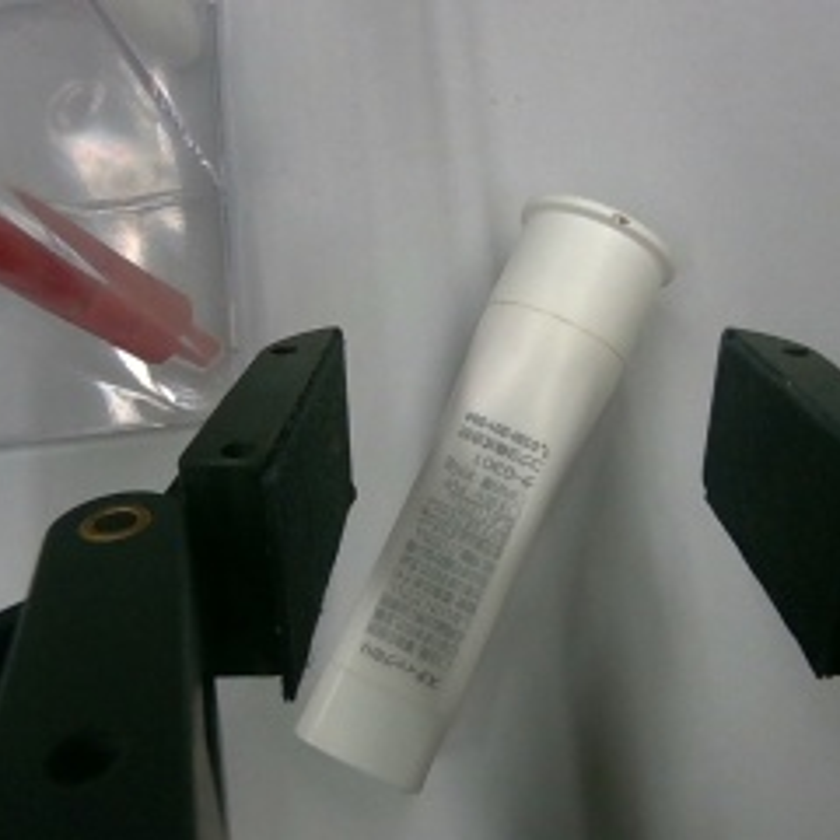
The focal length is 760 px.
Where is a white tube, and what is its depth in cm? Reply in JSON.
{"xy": [505, 474], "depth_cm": 11.1}
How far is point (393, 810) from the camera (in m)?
0.125
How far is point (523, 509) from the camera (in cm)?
11.2
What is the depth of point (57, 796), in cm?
4.5
